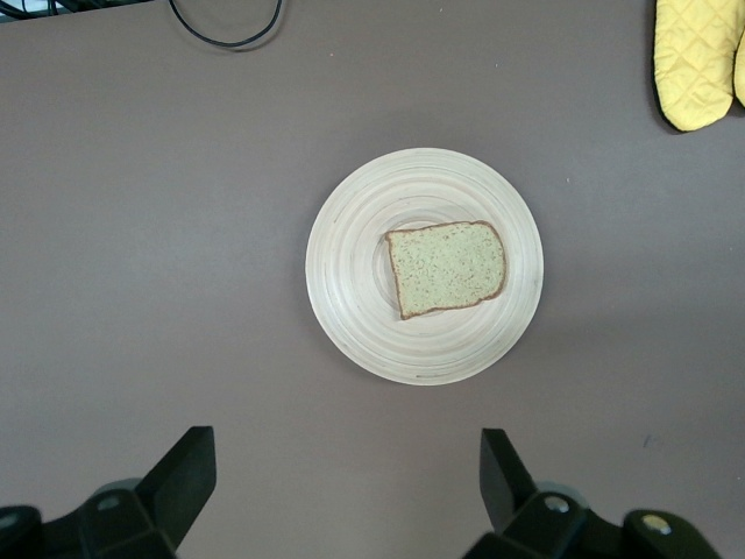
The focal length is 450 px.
I'd like the distance from the camera to the bread near [448, 267].
=> About 58.1 cm from the camera.
Is the breadth of the plate smaller than 20 cm?
=> No.
How far is the bread near [448, 267] away from the plate near [410, 189]?
=> They're about 11.3 cm apart.
Tell me if the bread near [448, 267] would slide into a 8 cm opening without touching the sides.
=> No.
